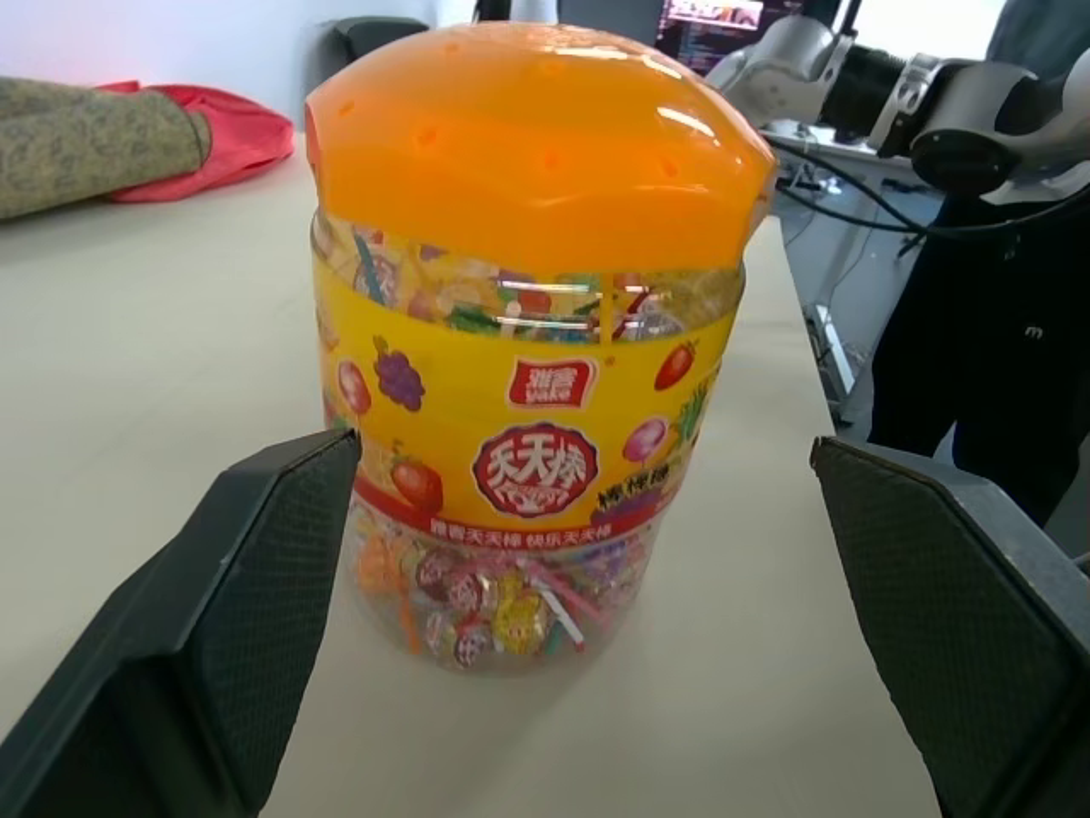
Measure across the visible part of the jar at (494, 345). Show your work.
Actual size ≈ 10.8 cm
Endpoints: (321, 354), (729, 334)
Size in pixels = √((729 − 321)² + (354 − 334)²) = 408 px
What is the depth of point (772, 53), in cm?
41.1
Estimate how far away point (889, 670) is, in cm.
8.0
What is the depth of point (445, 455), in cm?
17.0
